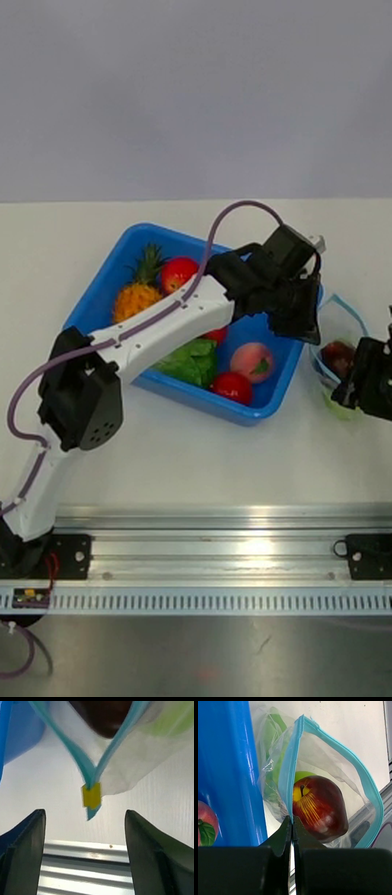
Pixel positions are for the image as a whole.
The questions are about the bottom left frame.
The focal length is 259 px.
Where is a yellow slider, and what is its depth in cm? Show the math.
Pixel: (91, 794)
Endpoints: (91, 787), (91, 809)
Size in pixels = 809 − 787 = 22 px
True size ≈ 1.4 cm
Depth = focal length × true size / size in pixels = 259 × 1.4 / 22 = 16.5 cm
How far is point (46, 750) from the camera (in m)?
0.338
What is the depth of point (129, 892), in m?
0.348
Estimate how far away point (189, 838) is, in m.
0.298
